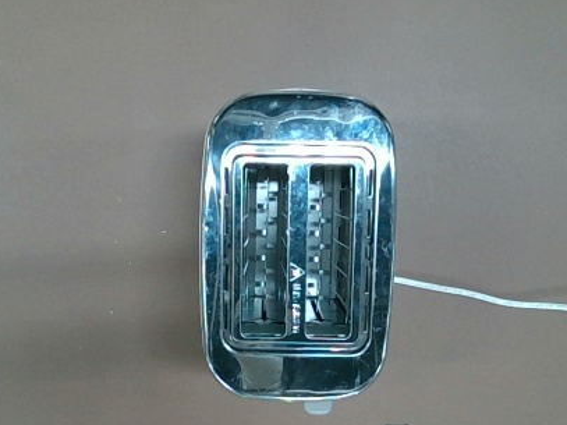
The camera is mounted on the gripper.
By my estimate, the spot at x=428, y=46 is 59.8 cm from the camera.
In the real scene, the spot at x=564, y=399 and the spot at x=493, y=404 are separated by 8.3 cm, point to point.
In camera coordinates, the spot at x=484, y=160 has a depth of 60.7 cm.
Seen from the camera, the spot at x=513, y=160 lies at a depth of 60.8 cm.
The spot at x=415, y=248 appears at a camera distance of 60.9 cm.
The picture puts the spot at x=564, y=399 at a depth of 62.4 cm.
